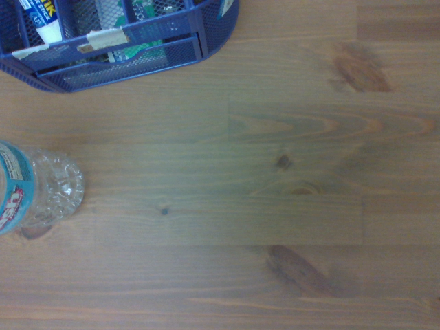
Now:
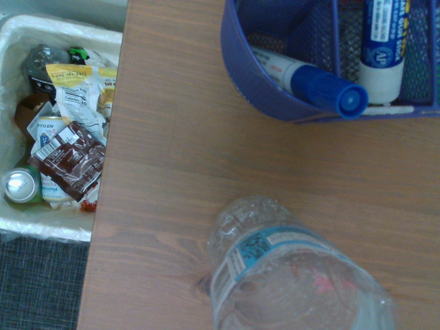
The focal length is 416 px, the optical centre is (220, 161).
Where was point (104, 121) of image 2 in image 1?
hidden
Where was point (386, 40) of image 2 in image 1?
[30, 6]
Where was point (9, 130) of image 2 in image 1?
out of view
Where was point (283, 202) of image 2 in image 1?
[71, 154]
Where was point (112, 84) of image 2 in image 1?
hidden
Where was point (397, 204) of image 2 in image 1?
[161, 140]
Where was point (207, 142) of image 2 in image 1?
[4, 120]
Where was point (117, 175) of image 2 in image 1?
out of view
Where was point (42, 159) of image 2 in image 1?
out of view
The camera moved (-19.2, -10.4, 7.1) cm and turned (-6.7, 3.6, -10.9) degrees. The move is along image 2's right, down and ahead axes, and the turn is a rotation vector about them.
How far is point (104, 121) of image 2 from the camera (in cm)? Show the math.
Same point in image 1: hidden, so can't triangulate
Depth ≈ 65.0 cm
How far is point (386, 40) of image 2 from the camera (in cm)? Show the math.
Same point in image 1: (30, 6)
Lens distortion: small
Without the rotation = (30, 6) rotated by (6.7, -3.6, 10.9) degrees = (26, -97)
Disparity in x = 26 − 386 = -360 px
Pixels from centre = 26 − 220 = -194 px
Depth = (focal length × move right − pixels from centre × move ahead) ÷ disparity = (416 × (-19.2) − (-194) × 7.1) ÷ (-360) = (-7987.2 − (-1377.4)) ÷ (-360) = -6609.8 ÷ (-360) = 18.4 cm
